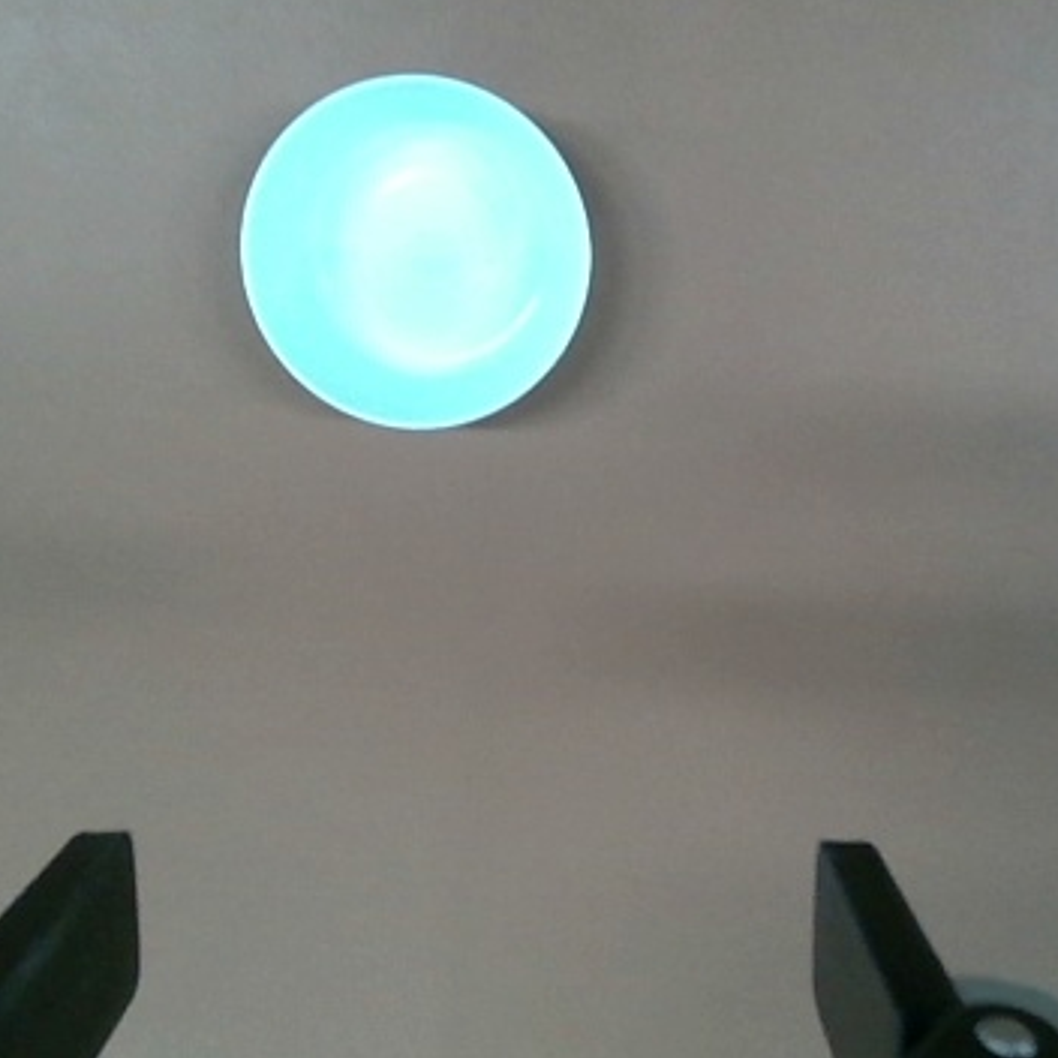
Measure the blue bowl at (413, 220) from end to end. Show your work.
Actual size ≈ 12.4 cm
Opposite edges: (416, 76), (416, 428)
Size in pixels = 428 − 76 = 352 px
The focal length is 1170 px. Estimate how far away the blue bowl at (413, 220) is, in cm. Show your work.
Distance from the camera = focal length × actual size ÷ size in pixels = 1170 × 12.4 ÷ 352 = 41.2 cm
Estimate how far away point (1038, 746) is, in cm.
47.1
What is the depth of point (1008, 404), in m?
0.447
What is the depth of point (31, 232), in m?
0.442
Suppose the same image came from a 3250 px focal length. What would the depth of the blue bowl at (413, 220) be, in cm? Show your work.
Distance from the camera = focal length × actual size ÷ size in pixels = 3250 × 12.4 ÷ 352 = 114.5 cm
